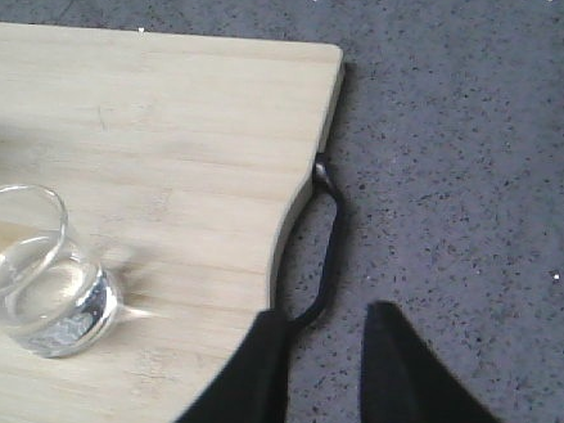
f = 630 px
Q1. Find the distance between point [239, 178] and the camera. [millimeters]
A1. 318 millimeters or so.

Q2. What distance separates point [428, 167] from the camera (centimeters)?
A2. 32.6 centimeters or so.

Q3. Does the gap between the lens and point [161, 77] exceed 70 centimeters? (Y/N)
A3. N.

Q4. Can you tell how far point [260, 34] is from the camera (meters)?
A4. The depth is 0.411 meters.

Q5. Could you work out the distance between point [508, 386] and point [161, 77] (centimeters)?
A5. 25.0 centimeters or so.

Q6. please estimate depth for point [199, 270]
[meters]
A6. It's 0.289 meters away.

